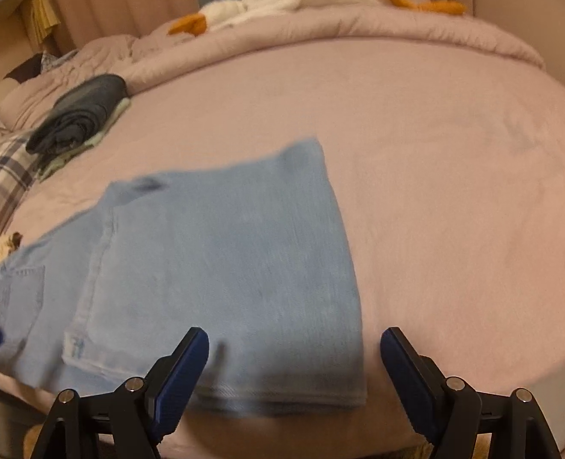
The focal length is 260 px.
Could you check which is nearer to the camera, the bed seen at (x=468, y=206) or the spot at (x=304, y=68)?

bed seen at (x=468, y=206)

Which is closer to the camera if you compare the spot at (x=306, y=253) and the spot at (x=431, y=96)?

spot at (x=306, y=253)

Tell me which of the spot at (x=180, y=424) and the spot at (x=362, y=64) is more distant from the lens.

spot at (x=362, y=64)

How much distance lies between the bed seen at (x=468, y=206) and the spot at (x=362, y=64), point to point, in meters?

0.333

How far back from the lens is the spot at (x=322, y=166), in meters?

0.181

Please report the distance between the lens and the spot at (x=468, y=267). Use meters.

0.133

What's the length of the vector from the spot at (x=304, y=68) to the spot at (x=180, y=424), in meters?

0.477

